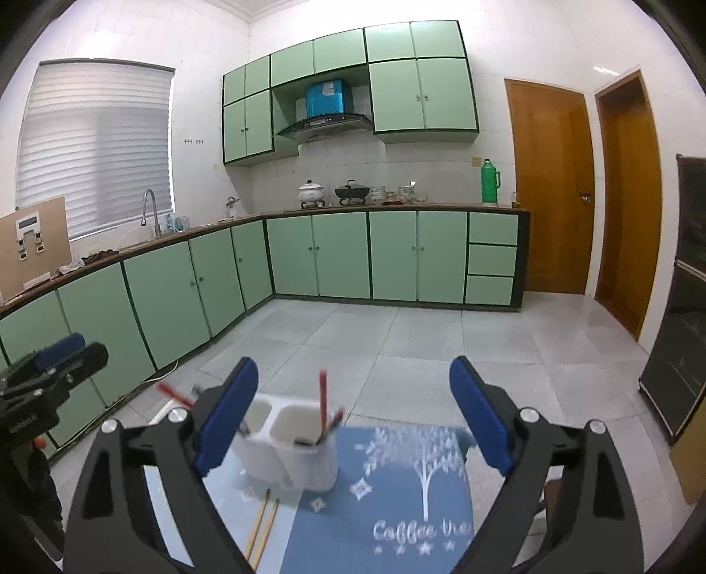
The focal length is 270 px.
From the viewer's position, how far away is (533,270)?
7.128ft

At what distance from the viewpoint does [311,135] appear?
2.216 metres

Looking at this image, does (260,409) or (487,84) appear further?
(487,84)

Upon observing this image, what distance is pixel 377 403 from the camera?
116.3cm

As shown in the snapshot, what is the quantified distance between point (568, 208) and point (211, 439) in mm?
2832

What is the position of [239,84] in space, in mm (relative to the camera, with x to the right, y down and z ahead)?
(-1145, -2052, 1953)

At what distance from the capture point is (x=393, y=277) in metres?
2.084

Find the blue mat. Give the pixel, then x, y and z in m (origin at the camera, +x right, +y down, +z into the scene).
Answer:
(397, 499), at (0.059, 0.285, 0.284)

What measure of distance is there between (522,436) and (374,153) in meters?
2.589

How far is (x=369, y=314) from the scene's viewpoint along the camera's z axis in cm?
206.7

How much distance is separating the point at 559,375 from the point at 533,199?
161.9cm

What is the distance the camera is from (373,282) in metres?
2.150

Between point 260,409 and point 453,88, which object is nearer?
point 260,409

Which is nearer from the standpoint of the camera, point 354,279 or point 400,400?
point 400,400

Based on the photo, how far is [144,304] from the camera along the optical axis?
1.207 m

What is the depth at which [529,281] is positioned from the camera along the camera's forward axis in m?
2.220

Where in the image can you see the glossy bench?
(176, 499)

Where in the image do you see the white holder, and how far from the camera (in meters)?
[291,446], 0.258 meters

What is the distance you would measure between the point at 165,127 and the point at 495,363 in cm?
301.0

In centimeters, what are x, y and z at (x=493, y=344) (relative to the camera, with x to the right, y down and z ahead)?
(86.5, 34.4, 150.4)
